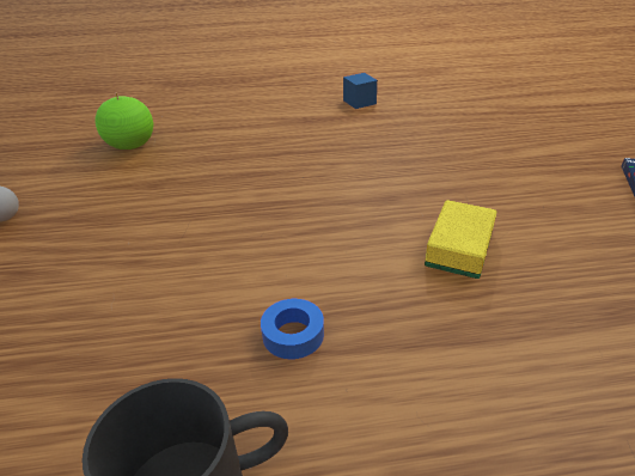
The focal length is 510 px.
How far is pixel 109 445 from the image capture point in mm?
331

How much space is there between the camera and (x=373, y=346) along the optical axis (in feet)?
1.501

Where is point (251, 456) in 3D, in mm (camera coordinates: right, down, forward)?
(-46, 152, 353)

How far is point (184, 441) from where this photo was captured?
0.384 meters

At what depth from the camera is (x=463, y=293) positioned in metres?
0.508

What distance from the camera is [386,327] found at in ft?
1.559

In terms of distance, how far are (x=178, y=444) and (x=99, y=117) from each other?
513mm

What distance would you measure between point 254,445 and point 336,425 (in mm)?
65

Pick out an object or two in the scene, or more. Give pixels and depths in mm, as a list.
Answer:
- sponge (461, 239): 527 mm
- mug (170, 456): 376 mm

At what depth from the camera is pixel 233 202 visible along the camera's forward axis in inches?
25.61

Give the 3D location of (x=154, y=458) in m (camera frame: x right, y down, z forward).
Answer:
(-0.119, 0.162, 0.375)

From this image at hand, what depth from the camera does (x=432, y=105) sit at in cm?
87.4

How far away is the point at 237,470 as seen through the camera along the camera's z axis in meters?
0.333
